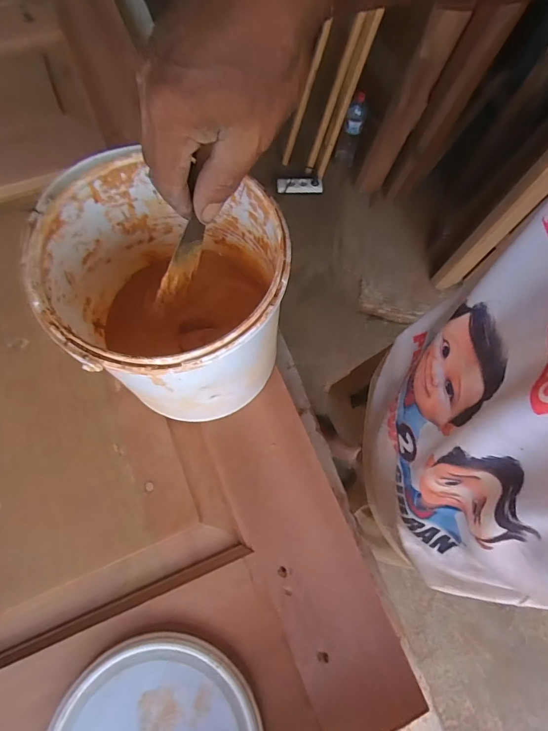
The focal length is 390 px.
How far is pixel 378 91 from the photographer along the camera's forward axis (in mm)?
1484

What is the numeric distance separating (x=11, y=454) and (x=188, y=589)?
0.23 metres

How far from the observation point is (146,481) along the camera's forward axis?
1.329 feet

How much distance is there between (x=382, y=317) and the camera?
1482 mm

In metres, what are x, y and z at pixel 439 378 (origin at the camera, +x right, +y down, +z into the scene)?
(0.146, 0.011, 0.343)

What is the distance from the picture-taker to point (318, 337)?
139.8 centimetres

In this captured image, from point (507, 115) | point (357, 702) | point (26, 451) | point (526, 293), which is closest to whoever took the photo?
point (526, 293)

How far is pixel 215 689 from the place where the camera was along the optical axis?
1.092 feet

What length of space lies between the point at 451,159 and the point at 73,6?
1.42 metres

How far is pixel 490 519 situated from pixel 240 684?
0.840 feet

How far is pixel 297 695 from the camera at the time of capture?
0.34m

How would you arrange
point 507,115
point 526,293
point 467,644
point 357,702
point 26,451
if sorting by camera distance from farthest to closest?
point 507,115 → point 467,644 → point 26,451 → point 357,702 → point 526,293

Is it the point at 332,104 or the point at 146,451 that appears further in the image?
the point at 332,104

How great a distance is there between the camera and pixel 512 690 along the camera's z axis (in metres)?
1.10

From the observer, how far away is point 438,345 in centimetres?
34.7

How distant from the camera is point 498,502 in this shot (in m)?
0.28

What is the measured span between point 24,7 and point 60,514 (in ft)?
2.61

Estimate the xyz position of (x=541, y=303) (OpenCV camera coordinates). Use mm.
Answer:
(164, -38, 237)

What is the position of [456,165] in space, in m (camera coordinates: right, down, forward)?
(0.747, -0.815, 1.579)

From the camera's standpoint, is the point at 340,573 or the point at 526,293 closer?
the point at 526,293

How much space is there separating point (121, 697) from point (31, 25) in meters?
0.92

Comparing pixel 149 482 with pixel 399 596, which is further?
pixel 399 596

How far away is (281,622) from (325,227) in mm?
1559
